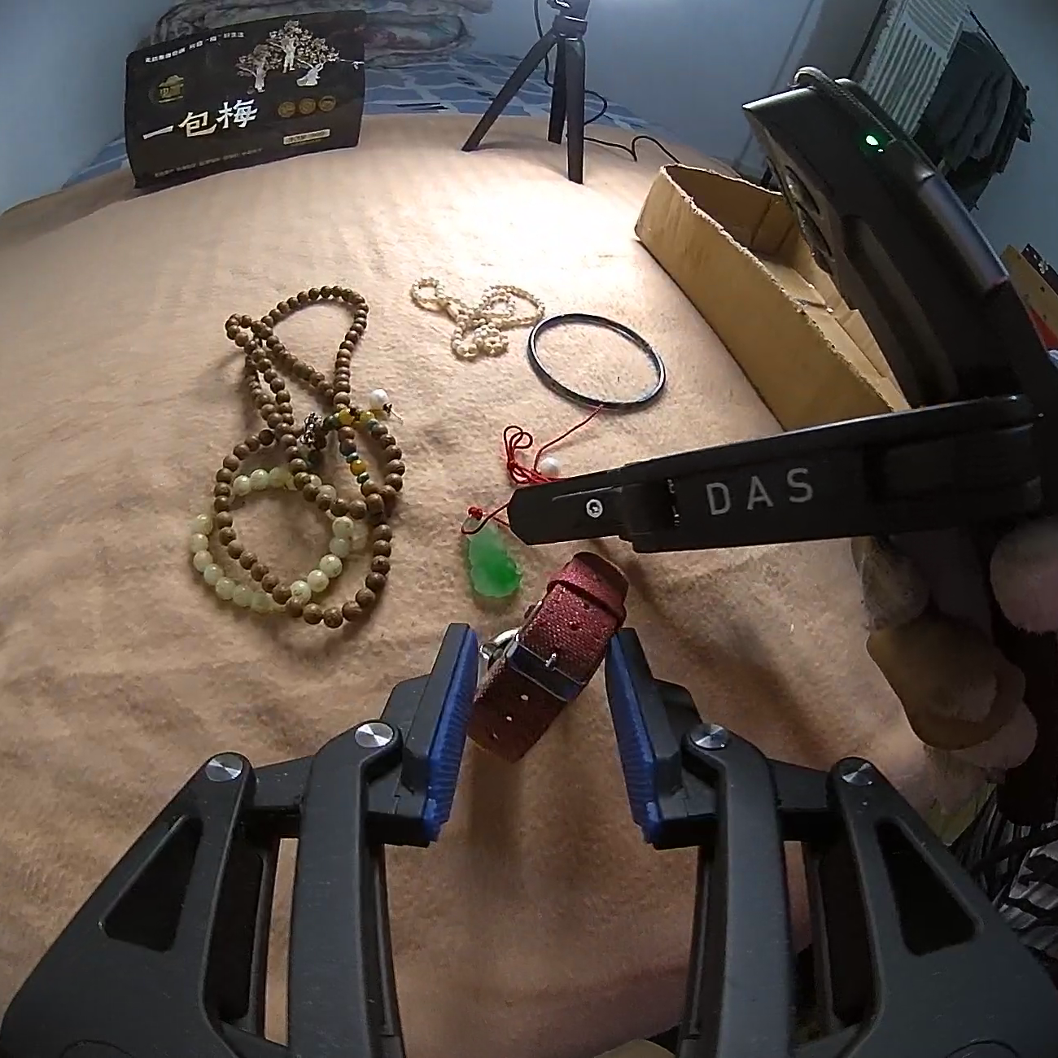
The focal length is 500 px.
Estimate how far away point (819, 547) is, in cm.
21.1
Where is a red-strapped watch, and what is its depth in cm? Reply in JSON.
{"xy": [546, 662], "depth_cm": 10.5}
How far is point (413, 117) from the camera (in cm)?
43.5
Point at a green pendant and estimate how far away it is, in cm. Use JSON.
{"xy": [492, 570], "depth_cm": 17.2}
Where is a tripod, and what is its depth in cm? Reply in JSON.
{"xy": [574, 101], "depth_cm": 35.1}
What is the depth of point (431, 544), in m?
0.173
